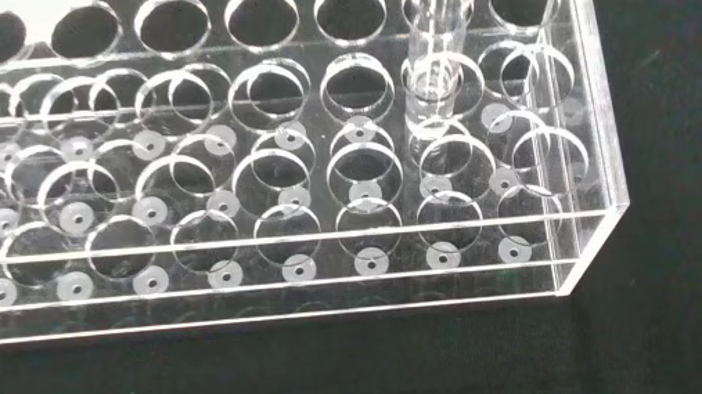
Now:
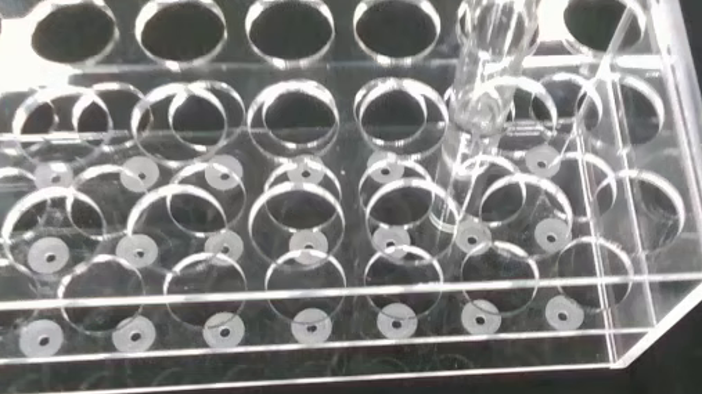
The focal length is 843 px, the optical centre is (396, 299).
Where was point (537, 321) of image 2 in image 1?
[491, 257]
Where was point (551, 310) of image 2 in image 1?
[504, 248]
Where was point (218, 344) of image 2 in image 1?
[220, 286]
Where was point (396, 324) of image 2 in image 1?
[371, 264]
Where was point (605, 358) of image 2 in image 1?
[551, 287]
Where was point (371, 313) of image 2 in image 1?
[348, 256]
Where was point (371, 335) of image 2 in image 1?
[349, 274]
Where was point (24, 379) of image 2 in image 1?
[63, 323]
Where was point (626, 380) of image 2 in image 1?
[569, 306]
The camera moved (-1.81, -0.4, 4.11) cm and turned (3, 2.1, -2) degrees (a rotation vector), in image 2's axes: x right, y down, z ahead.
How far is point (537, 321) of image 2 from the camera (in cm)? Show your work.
Match in image 1: (491, 257)
Lens distortion: small
With the camera's turn undone = (491, 257) rotated by (-3, -2.1, 2) degrees = (460, 304)
Parallax in x = 460 - 537 = -77 px
Pixels from centre = 460 - 396 = 64 px
Depth = (focal length · move right - pixels from centre · move ahead) / parallax = (843 · (-1.81) - 64 · 4.11) / (-77) = (-1525.83 - 263.04) / (-77) = -1788.87 / (-77) = 23.2 cm
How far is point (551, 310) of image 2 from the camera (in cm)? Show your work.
Match in image 1: (504, 248)
Lens distortion: small
With the camera's turn undone = (504, 248) rotated by (-3, -2.1, 2) degrees = (474, 296)
Parallax in x = 474 - 551 = -77 px
Pixels from centre = 474 - 396 = 78 px
Depth = (focal length · move right - pixels from centre · move ahead) / parallax = (843 · (-1.81) - 78 · 4.11) / (-77) = (-1525.83 - 320.58) / (-77) = -1846.41 / (-77) = 24.0 cm
